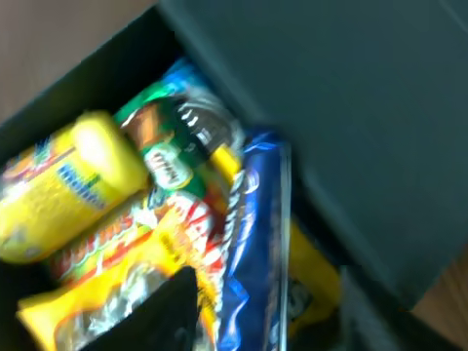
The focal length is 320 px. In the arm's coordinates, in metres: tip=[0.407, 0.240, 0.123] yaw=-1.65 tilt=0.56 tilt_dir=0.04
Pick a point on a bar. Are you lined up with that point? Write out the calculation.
Bar: pixel (259, 244)
Spot straight below the gripper: (272, 269)
Error right in the picture ≈ -0.005 m
Error up in the picture ≈ 0.010 m
Picture right, in the arm's axes = (cos(yaw), sin(yaw)) = (cos(-1.65), sin(-1.65)) = (-0.079, -0.997)
Picture up, in the arm's axes = (-sin(yaw), cos(yaw)) = (0.997, -0.079)
Move = error right × picture right + error up × picture up = -0.005 × (-0.079, -0.997) + 0.010 × (0.997, -0.079) = (0.010, 0.004) m
Goal = tip + move = (0.407, 0.240) + (0.010, 0.004) = (0.417, 0.244) m
Distance to move = √(0.010² + 0.004²) = 0.011 m
Lined up (within 0.02 m)? 0.011 < 0.02, so yes
